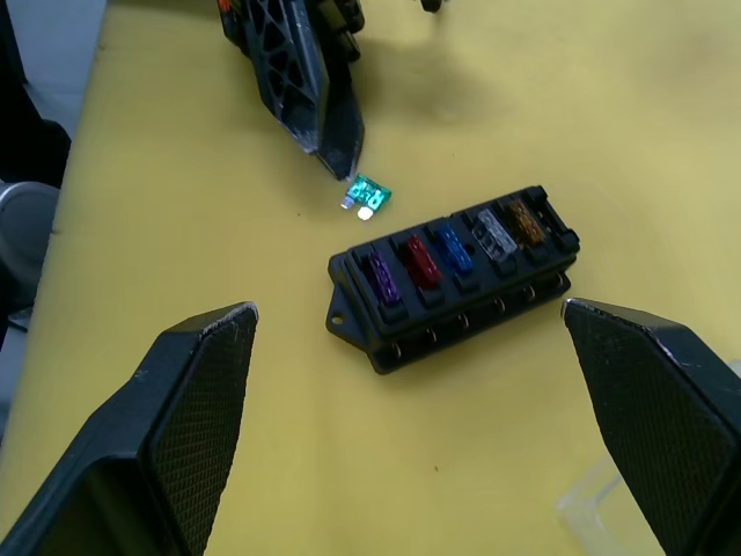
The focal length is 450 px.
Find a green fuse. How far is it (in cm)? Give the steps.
Location: (364, 191)
Endpoints: (348, 188), (380, 208)
Size in pixels = sqrt((380 - 348)^2 + (208 - 188)^2) = 38 px
True size: about 1.7 cm
Distance = focal length * true size / size in pixels = 450 * 1.7 / 38 = 20.1 cm
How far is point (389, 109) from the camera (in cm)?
23.3
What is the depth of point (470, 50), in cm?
26.2
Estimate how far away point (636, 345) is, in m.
0.08
